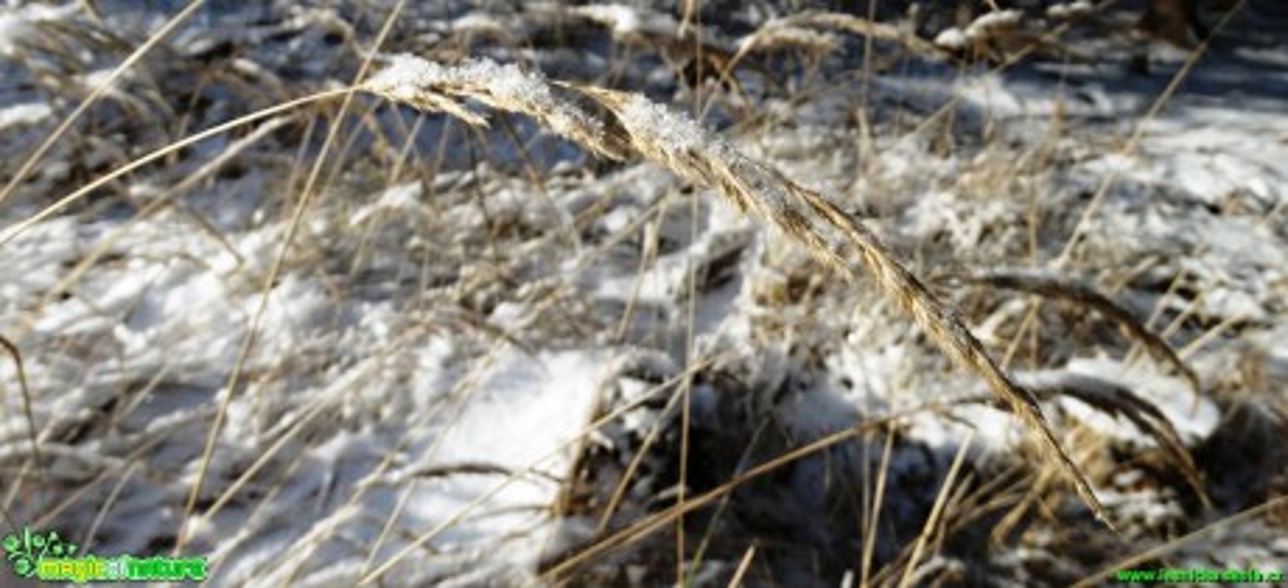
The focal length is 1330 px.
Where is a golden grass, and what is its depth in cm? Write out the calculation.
Location: (732, 186)
Endpoints: (401, 57), (1107, 516)
Apparent size = √((1107 - 401)² + (516 - 57)²) = 842 px
Actual size ≈ 20.0 cm
Distance from the camera = focal length · actual size / apparent size = 1330 · 20.0 / 842 = 31.6 cm
